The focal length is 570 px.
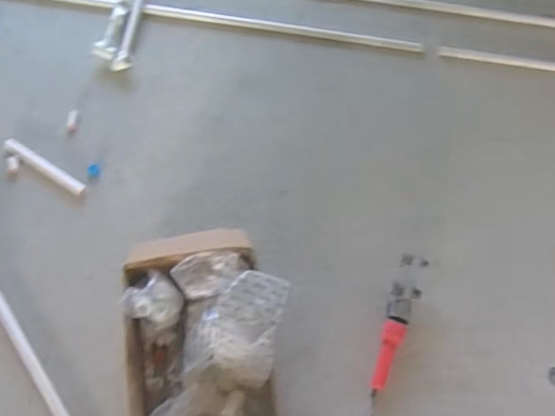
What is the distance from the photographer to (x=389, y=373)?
1.437 m

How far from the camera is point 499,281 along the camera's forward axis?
1.518 m

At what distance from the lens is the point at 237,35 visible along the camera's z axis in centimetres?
180.0

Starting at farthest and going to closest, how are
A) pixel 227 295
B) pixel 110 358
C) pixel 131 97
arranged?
pixel 131 97 > pixel 110 358 > pixel 227 295

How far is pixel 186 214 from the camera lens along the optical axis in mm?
1578

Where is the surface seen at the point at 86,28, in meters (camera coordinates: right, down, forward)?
(-0.579, -0.544, 1.710)

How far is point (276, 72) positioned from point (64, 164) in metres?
0.682

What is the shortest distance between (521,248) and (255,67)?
92.6cm

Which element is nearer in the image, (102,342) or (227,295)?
(227,295)

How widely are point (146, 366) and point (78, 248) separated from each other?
15.36 inches

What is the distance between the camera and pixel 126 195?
5.155ft

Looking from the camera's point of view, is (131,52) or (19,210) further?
(131,52)

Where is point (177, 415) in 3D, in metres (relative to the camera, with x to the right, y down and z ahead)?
(-0.220, 0.458, 1.280)

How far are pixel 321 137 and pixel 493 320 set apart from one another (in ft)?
2.199

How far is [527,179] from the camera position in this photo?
160.3cm

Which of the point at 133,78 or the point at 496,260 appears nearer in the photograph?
the point at 496,260

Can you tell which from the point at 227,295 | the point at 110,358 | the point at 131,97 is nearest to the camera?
the point at 227,295

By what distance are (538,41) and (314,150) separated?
807mm

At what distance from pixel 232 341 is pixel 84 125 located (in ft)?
2.644

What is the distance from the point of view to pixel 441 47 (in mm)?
1774

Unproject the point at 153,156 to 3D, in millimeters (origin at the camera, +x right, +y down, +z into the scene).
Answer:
(-354, -149, 1633)

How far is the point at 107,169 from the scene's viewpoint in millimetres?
1595

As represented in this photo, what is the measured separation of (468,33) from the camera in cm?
177.6
